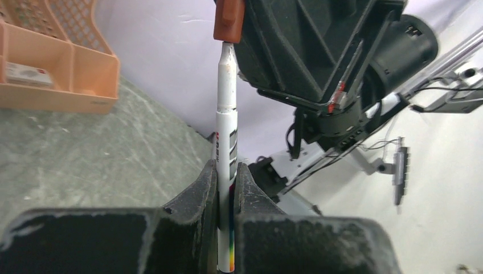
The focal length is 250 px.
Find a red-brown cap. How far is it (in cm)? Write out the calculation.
Pixel: (225, 36)
Edge pixels: (215, 19), (242, 22)
Apparent size = sqrt((242 - 215)^2 + (22 - 19)^2) = 27 px
Real size: about 1.0 cm
Depth = focal length * real size / apparent size = 250 * 1.0 / 27 = 9.3 cm
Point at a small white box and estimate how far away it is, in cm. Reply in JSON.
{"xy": [22, 74], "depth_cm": 33.1}
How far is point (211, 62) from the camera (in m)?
0.64
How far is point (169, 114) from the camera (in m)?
0.64
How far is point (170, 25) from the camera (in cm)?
59.2
